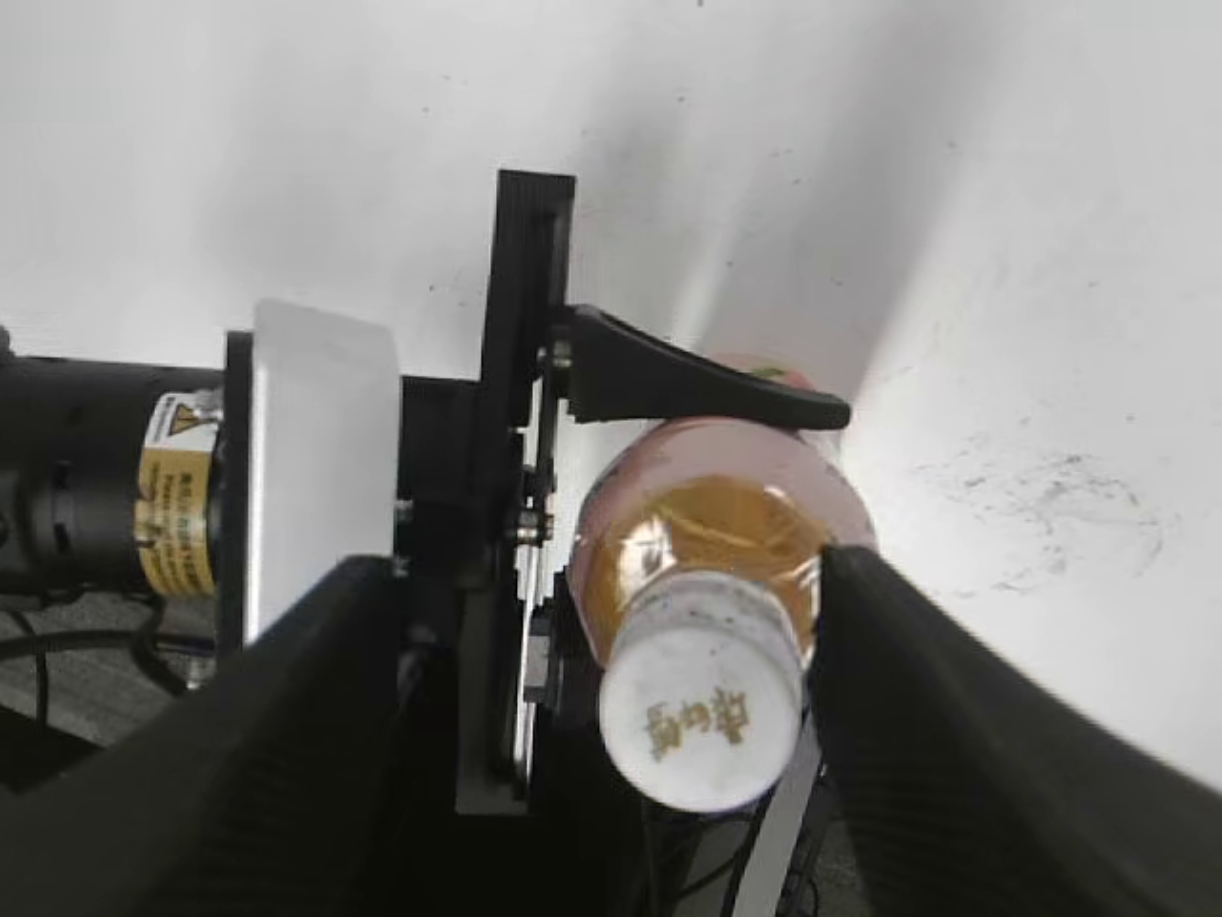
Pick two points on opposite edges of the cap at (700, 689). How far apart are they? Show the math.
Physical size ≈ 3.6 cm
Edges: (700, 572), (700, 810)
Apparent size = 810 − 572 = 238 px
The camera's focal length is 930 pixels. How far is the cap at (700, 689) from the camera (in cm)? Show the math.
Depth = focal length × physical size / apparent size = 930 × 3.6 / 238 = 14.1 cm
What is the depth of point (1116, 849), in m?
0.06
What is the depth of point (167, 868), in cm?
6.1
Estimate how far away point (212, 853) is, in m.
0.07
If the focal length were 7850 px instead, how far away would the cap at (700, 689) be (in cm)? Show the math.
Depth = focal length × physical size / apparent size = 7850 × 3.6 / 238 = 118.7 cm
